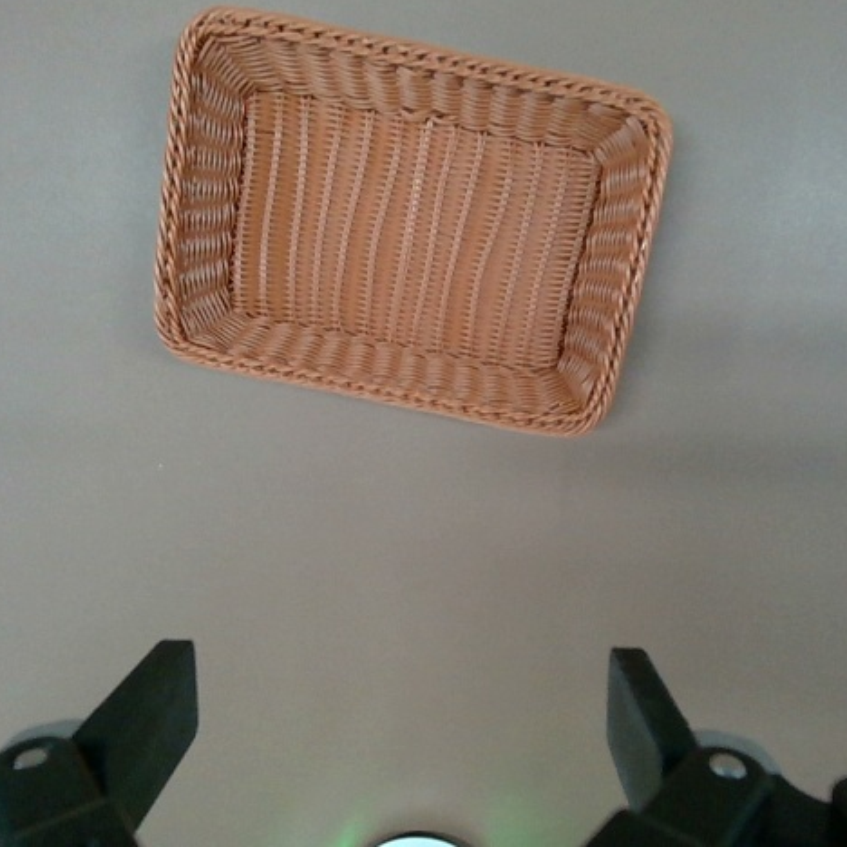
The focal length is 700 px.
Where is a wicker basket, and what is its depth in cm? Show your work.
Location: (408, 223)
Opposite edges: (165, 174), (643, 274)
Span in pixels = √((643 - 165)² + (274 - 174)²) = 488 px
Actual span ≈ 34.2 cm
Distance = focal length · actual span / span in pixels = 700 · 34.2 / 488 = 49.1 cm
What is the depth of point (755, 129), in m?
0.526
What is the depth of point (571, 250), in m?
0.545
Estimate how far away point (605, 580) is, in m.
0.617
